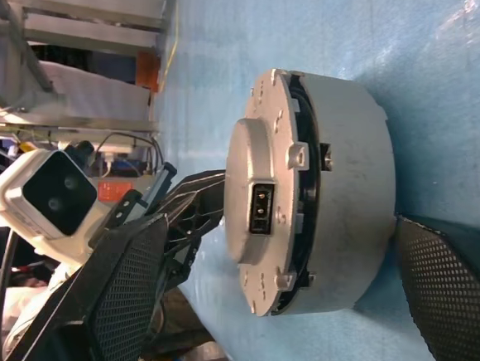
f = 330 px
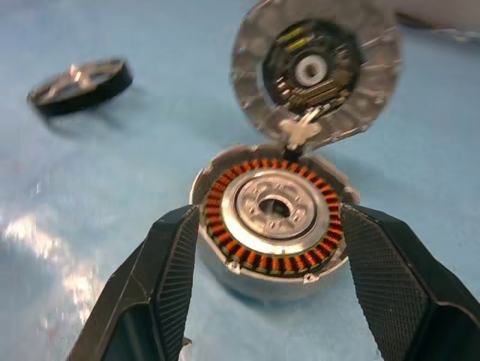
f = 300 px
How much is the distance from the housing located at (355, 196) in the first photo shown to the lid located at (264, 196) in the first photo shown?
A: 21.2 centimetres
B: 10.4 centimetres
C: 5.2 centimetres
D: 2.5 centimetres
D
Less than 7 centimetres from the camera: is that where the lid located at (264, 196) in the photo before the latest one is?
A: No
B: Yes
A
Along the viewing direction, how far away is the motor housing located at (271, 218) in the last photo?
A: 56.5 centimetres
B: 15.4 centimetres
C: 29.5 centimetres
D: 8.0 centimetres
B
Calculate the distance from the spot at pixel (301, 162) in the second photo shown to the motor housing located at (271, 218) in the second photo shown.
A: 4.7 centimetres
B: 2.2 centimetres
A
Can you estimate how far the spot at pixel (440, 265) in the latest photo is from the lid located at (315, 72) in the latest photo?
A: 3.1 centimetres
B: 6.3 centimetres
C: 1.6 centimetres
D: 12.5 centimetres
D
